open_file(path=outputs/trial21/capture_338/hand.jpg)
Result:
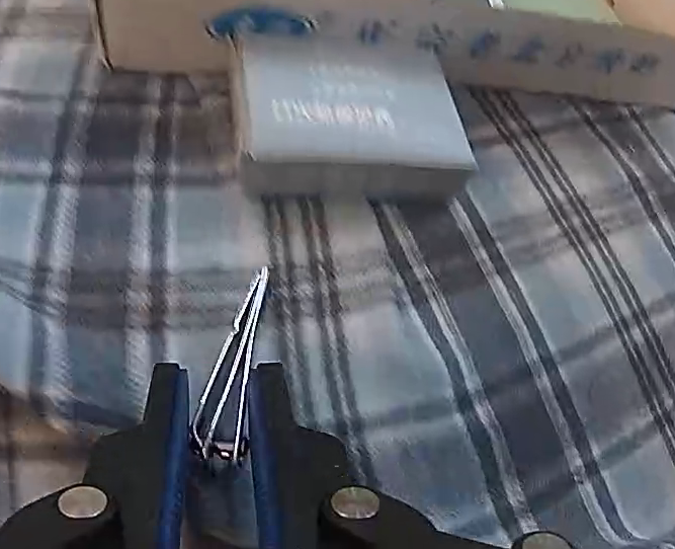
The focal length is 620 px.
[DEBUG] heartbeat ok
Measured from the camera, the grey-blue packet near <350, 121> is 15.8 cm away.
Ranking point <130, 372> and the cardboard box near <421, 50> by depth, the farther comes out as the cardboard box near <421, 50>.
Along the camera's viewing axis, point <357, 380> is 14.7 cm out.
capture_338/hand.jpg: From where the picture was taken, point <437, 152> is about 16.3 cm away.
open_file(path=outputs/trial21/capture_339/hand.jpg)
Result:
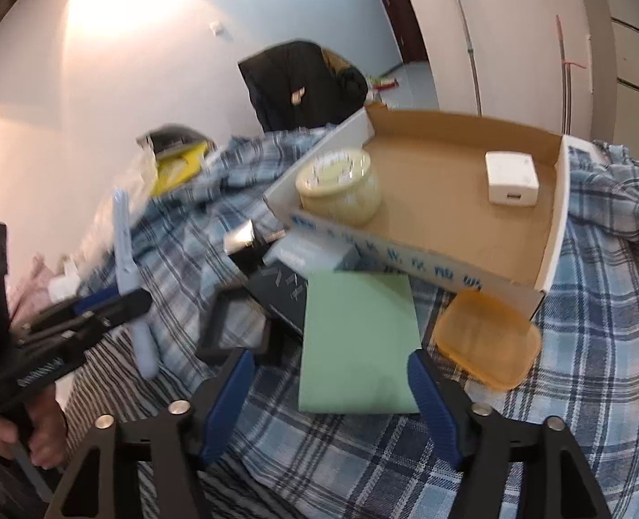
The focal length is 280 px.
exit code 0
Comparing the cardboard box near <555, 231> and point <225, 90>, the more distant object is point <225, 90>.
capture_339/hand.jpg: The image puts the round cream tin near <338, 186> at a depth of 21.1 cm.
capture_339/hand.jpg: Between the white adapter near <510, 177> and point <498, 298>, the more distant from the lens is the white adapter near <510, 177>.
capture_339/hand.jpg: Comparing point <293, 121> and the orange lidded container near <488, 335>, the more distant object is point <293, 121>.
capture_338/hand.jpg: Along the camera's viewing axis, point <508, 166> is 19.5 cm out.
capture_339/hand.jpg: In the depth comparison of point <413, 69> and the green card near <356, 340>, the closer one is the green card near <356, 340>.
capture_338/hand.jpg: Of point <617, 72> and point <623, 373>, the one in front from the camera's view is point <623, 373>.
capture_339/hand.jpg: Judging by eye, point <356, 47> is 252.7 cm from the camera.
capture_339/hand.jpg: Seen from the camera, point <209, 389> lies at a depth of 8.1 cm.
